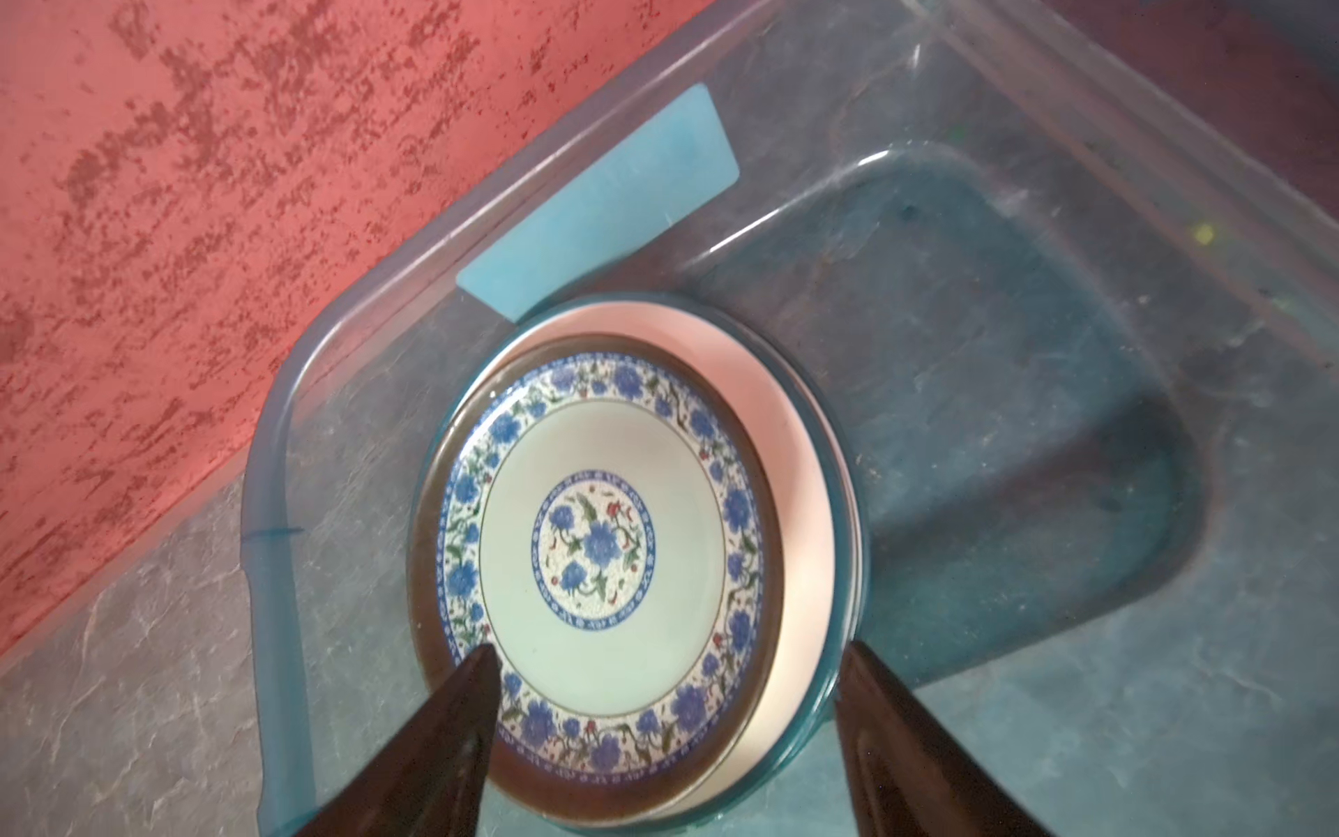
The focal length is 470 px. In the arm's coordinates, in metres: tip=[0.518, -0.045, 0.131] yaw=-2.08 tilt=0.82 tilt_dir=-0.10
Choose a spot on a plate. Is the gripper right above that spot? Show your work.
Plate: at (602, 542)
Going straight down, the gripper lands at: (729, 626)
Gap right in the picture ≈ -0.049 m
Gap up in the picture ≈ 0.024 m
Picture right, in the arm's axes = (cos(yaw), sin(yaw)) = (cos(-2.08), sin(-2.08)) = (-0.487, -0.873)
Picture up, in the arm's axes = (-sin(yaw), cos(yaw)) = (0.873, -0.487)
Move = gap right × picture right + gap up × picture up = -0.049 × (-0.487, -0.873) + 0.024 × (0.873, -0.487) = (0.045, 0.031) m
Goal = tip + move = (0.518, -0.045) + (0.045, 0.031) = (0.563, -0.014) m
Distance to move = √(0.045² + 0.031²) = 0.055 m
Lined up (within 0.02 m)? 0.055 ≥ 0.02, so no
